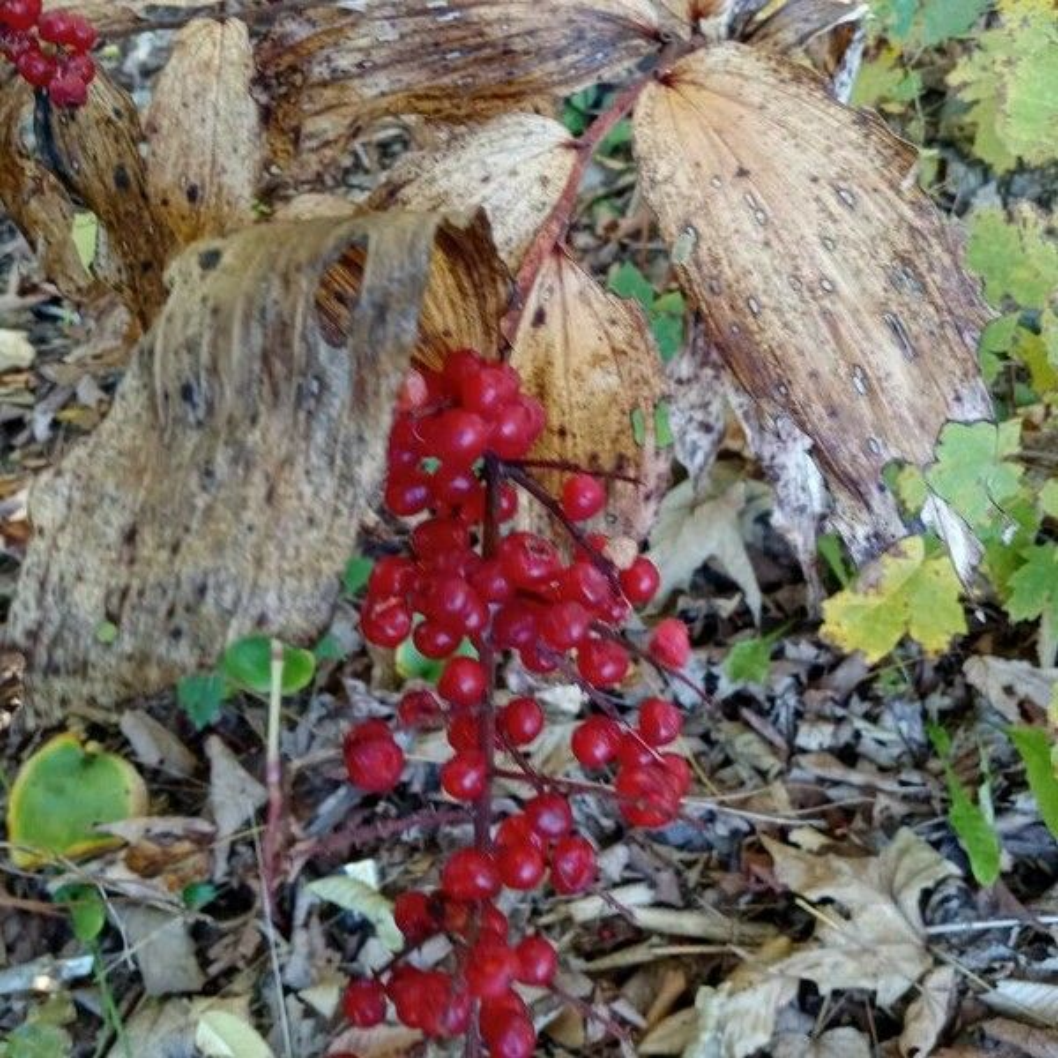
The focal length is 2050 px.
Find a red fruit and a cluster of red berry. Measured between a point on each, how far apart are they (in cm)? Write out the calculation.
Red fruit: at (372, 760), depth ≈ 23.8 cm
Cluster of red berry: at (487, 621), depth ≈ 22.5 cm
Difference across the image ≈ 2.2 cm
Depth difference = 23.8 - 22.5 = 1.3 cm
Straight-line distance = sqrt(difference across the image^2 + depth difference^2) = sqrt(2.2^2 + 1.3^2) = 2.6 cm
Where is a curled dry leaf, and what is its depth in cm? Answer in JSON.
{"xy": [815, 267], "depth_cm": 24.2}
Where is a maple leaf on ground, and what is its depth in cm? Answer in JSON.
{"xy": [898, 603], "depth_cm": 36.2}
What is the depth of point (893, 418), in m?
0.24
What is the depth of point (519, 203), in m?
0.25
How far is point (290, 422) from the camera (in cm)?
19.7
